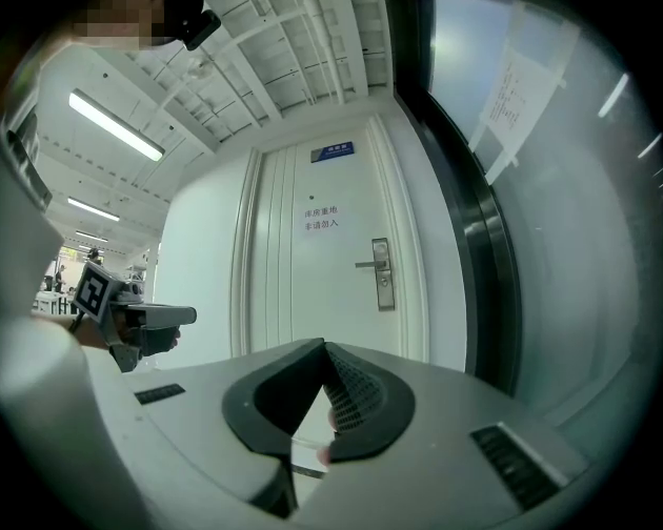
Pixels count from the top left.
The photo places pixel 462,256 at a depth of 61.7 cm.
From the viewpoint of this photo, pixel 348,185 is 85.9 cm away.
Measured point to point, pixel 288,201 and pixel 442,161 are 94.9 cm apart.
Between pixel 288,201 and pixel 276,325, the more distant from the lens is pixel 288,201.
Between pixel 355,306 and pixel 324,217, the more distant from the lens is pixel 324,217.
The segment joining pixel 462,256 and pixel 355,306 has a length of 56.1 cm.
